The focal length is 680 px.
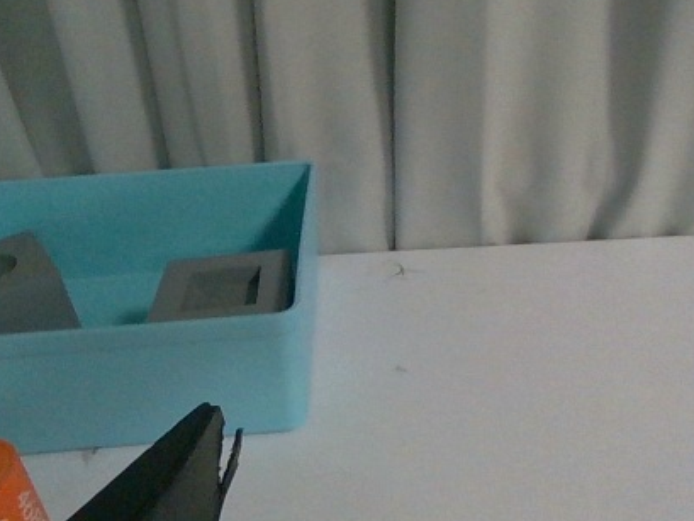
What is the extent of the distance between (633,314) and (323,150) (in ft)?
1.01

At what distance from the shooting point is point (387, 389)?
0.50 meters

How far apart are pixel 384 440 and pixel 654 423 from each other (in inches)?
7.39

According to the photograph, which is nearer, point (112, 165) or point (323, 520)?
point (323, 520)

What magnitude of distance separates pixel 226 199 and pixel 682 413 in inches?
16.43

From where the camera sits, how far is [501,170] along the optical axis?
0.62 m

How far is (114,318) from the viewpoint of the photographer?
1.995ft

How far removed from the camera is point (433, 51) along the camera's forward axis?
537 millimetres

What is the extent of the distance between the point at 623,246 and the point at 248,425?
40.7 centimetres

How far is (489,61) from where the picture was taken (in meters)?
0.54

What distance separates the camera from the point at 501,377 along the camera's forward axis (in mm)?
503

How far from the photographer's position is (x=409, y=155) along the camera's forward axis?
603 millimetres

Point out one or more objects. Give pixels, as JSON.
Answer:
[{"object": "box", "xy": [94, 353]}]

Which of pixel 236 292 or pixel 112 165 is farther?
pixel 112 165

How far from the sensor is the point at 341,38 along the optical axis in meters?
0.55

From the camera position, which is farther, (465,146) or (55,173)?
(55,173)

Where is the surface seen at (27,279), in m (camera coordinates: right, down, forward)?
(-0.226, 0.013, 0.504)

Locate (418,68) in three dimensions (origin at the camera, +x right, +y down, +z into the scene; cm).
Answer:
(5.9, -15.7, 54.8)
